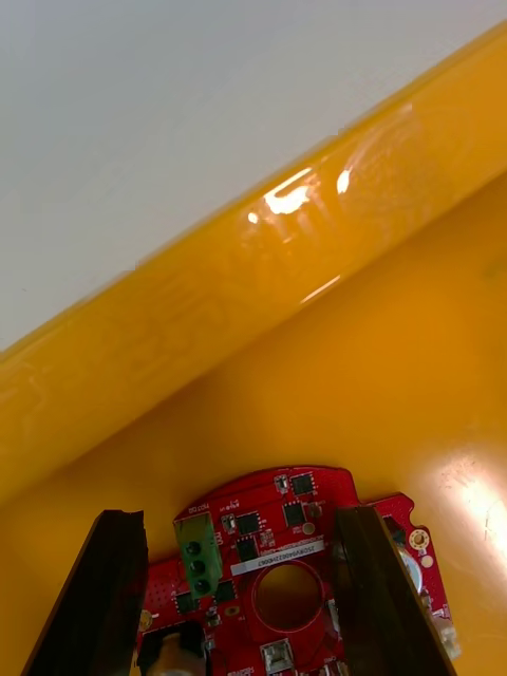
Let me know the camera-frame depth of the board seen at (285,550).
About 4.7 inches.
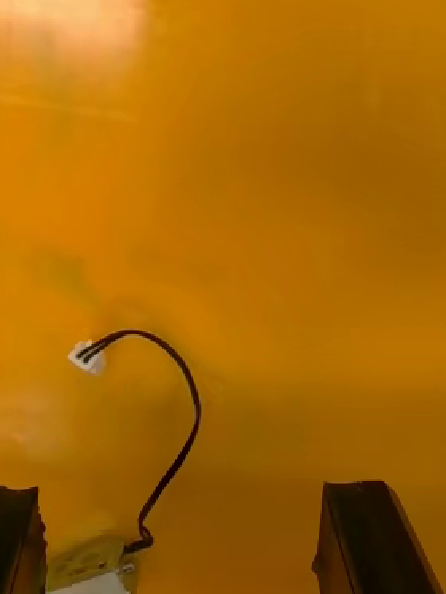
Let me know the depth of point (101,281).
About 5.3 inches.
